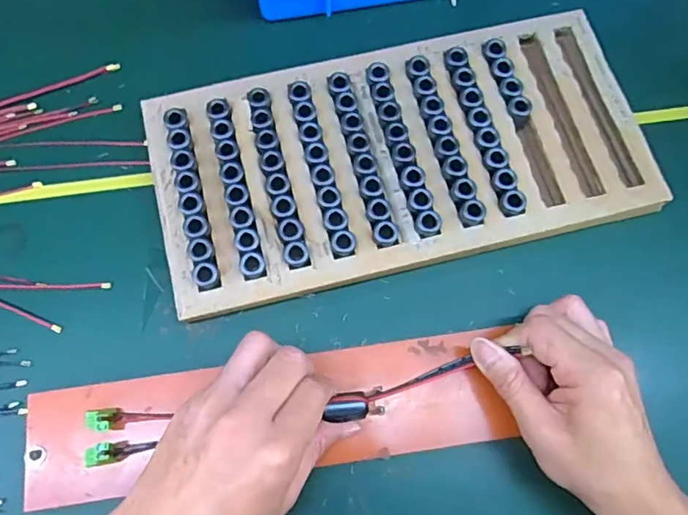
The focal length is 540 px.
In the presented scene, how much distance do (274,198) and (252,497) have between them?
196 millimetres

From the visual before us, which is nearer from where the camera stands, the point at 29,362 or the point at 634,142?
the point at 29,362

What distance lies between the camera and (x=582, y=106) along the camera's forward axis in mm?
414

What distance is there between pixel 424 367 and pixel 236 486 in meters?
0.151

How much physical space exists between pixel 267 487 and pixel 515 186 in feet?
0.844

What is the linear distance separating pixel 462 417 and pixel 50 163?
36.5 centimetres

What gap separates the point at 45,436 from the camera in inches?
13.66

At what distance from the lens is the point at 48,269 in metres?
0.392

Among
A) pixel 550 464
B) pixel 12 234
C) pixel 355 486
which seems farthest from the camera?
pixel 12 234

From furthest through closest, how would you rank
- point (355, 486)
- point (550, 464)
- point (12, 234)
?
point (12, 234) > point (355, 486) > point (550, 464)

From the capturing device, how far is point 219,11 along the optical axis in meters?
0.464

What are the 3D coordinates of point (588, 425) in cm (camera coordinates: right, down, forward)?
(13.6, 9.4, 30.3)

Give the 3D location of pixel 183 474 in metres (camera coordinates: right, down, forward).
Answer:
(-0.082, 0.111, 0.278)

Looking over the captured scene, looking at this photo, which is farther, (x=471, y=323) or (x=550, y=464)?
(x=471, y=323)

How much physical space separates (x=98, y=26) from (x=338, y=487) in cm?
42.2

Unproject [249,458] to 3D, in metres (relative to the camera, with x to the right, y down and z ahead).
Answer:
(-0.047, 0.100, 0.270)

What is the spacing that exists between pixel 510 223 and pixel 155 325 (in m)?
0.262

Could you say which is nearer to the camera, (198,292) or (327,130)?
(198,292)

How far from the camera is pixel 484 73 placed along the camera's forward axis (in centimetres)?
41.1

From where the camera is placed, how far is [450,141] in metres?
0.395

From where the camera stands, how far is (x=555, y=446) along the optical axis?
0.312m

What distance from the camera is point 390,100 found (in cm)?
40.4

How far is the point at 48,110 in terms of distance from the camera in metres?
0.428
